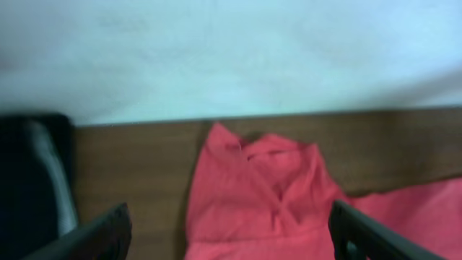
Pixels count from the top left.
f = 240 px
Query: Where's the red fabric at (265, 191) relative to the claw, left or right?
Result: right
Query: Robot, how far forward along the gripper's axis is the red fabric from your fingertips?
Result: 18.5 centimeters
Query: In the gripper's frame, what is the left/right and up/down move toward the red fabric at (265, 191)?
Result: 4.8 centimeters right, then 14.5 centimeters down
